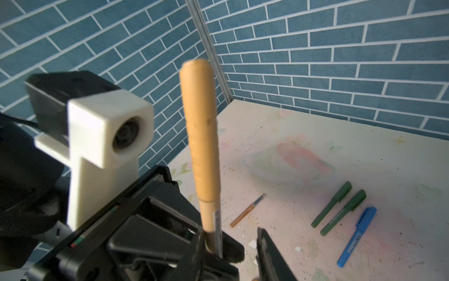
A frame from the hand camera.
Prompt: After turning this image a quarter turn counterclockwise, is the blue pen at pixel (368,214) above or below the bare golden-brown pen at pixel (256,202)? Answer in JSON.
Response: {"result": "above"}

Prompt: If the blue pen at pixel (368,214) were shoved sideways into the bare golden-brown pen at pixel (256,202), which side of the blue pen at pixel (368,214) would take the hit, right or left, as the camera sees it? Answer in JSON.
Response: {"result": "left"}

